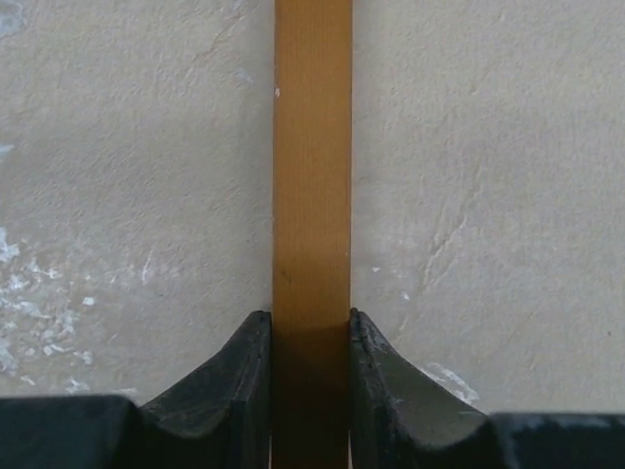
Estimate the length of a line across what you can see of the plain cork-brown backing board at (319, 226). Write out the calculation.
True size: about 1.8 cm
Endpoints: (275, 226), (350, 226)
Apparent size = 350 - 275 = 75 px
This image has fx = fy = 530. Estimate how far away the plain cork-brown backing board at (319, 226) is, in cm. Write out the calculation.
Distance = focal length * true size / apparent size = 530 * 1.8 / 75 = 12.7 cm
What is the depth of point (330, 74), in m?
0.130
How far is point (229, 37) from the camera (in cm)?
15.3
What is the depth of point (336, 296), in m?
0.125
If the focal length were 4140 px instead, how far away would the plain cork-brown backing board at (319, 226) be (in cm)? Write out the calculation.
Distance = focal length * true size / apparent size = 4140 * 1.8 / 75 = 99.4 cm
